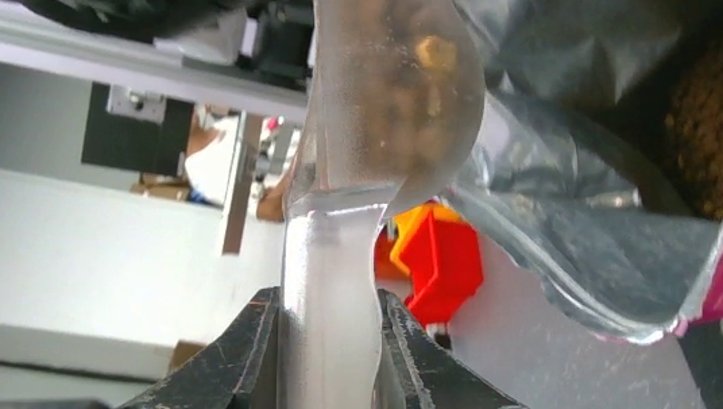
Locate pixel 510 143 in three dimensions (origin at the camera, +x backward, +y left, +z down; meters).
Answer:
(-0.276, -0.069, -0.028)

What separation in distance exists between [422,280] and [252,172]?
2.137 ft

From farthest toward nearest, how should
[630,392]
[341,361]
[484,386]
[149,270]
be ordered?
[149,270]
[630,392]
[341,361]
[484,386]

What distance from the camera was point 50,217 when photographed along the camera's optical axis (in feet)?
9.331

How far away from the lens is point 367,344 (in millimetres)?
115

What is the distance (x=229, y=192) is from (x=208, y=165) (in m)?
0.417

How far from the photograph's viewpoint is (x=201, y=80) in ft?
2.636

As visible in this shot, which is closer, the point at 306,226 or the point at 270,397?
the point at 270,397

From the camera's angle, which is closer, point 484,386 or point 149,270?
point 484,386

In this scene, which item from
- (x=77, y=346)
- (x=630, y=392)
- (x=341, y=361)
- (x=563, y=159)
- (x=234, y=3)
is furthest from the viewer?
(x=77, y=346)

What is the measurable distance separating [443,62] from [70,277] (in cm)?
292.6

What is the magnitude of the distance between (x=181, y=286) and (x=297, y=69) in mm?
2446

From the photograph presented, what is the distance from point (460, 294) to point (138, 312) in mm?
2173

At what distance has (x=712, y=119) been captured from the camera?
1.016 ft

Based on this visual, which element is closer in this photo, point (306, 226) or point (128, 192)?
point (306, 226)

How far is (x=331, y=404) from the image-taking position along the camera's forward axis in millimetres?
110

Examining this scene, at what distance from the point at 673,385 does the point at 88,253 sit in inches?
109.89

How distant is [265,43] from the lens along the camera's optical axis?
0.564 metres

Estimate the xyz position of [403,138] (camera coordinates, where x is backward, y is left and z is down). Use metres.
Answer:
(-0.127, -0.009, -0.014)

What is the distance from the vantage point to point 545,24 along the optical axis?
290mm

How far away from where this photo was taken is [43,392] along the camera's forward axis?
8.516 ft

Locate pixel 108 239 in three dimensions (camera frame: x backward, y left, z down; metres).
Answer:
(-2.866, 1.267, 0.176)

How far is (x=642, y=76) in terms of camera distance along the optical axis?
0.306 meters
